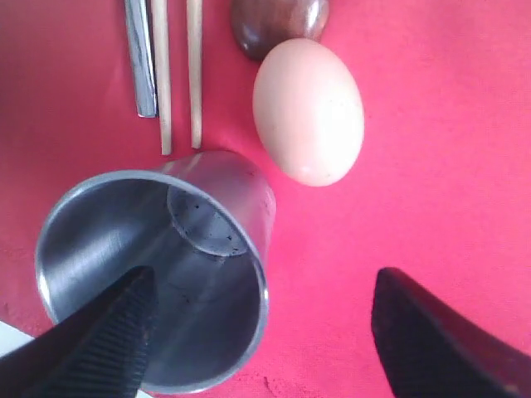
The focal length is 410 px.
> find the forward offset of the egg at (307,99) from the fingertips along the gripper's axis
45 millimetres
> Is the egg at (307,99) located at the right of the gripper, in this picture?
yes
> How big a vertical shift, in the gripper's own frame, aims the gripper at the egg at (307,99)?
51 millimetres up
